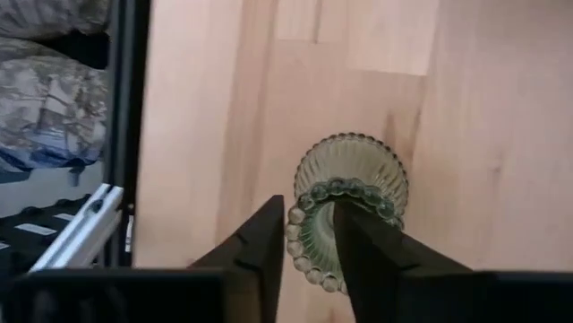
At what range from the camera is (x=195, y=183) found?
0.20 m

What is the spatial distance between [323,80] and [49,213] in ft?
1.23

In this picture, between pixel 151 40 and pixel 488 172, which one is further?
pixel 151 40

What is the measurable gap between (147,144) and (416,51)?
187 mm

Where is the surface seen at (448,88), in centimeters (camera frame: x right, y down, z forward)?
(9.2, -4.0, 16.1)

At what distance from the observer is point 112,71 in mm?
204

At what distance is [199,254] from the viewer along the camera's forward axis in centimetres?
20.6

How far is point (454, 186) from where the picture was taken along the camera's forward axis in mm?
164

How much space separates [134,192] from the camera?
0.22 m

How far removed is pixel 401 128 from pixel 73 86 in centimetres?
47.8

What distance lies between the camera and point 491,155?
6.24 inches

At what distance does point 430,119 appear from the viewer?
164 millimetres

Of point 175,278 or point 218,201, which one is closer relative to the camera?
point 175,278

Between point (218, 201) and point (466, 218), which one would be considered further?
point (218, 201)

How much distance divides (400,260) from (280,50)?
0.15 m

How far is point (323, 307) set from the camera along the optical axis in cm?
18.8

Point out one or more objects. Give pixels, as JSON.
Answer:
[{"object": "olive-green glass holder", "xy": [351, 161]}]

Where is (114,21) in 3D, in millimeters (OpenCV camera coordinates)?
(-119, -97, 201)
